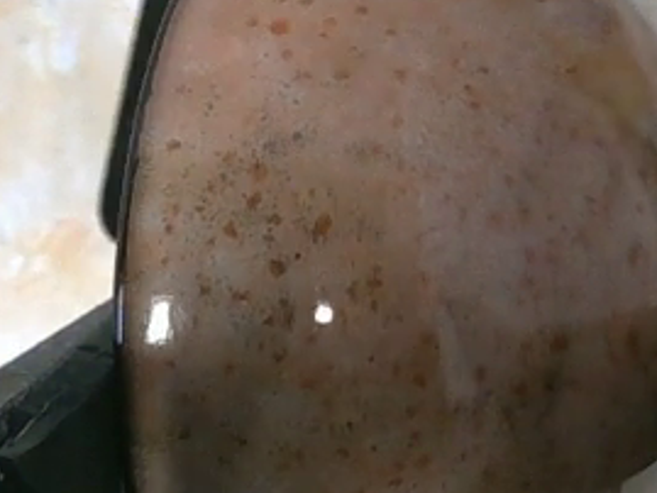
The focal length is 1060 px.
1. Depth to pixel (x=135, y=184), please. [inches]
4.3 in.
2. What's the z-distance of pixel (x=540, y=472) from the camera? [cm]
10.9 cm.
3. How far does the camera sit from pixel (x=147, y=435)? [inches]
4.4 in.
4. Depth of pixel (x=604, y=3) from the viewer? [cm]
11.9 cm.
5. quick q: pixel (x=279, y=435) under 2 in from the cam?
No.
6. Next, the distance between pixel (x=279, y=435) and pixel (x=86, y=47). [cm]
29.6 cm.
